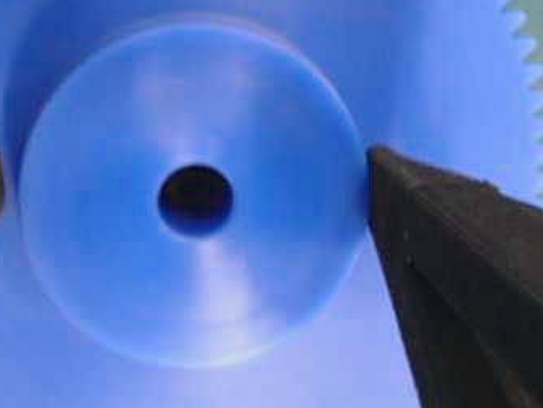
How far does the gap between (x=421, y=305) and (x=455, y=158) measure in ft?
0.110

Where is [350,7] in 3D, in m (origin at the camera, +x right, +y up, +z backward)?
(0.013, 0.031, -0.163)

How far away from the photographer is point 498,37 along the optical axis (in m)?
0.167

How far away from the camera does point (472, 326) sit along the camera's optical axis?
0.387ft

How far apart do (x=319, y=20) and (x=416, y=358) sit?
0.055 m

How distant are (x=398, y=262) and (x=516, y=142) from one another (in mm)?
35

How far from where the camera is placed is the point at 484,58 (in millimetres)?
167

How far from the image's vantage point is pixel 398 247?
0.146m

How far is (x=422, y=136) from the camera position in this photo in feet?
0.546

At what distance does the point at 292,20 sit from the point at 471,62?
0.098 feet

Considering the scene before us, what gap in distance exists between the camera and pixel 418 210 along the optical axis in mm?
135

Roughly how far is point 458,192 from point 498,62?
0.133ft

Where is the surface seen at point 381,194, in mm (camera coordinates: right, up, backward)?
(16, 1, -153)

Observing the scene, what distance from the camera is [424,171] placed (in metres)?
0.147

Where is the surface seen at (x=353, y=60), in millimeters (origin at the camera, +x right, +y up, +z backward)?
(13, 23, -164)

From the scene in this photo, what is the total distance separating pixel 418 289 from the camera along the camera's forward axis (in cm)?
14.3

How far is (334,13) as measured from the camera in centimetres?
16.3
